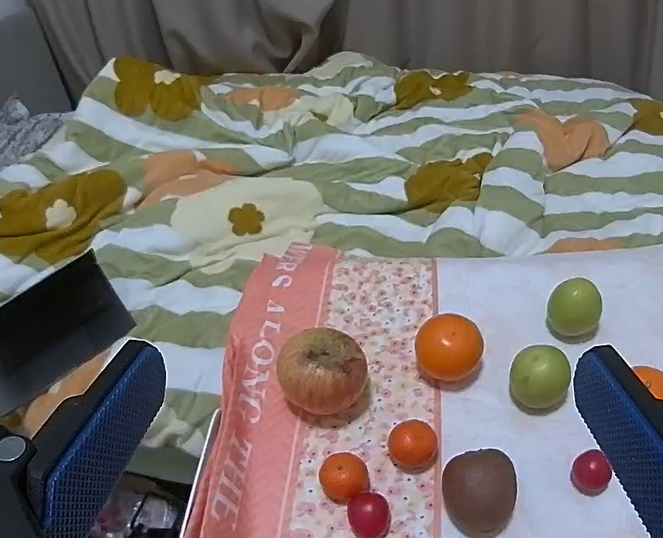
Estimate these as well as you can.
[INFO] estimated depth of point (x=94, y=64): 4.7 feet
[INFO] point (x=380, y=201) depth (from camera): 2.9 feet
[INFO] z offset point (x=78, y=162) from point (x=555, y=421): 2.1 feet
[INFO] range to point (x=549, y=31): 4.3 feet
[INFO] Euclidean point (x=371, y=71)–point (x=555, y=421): 3.8 feet
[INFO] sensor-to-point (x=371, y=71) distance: 4.2 feet
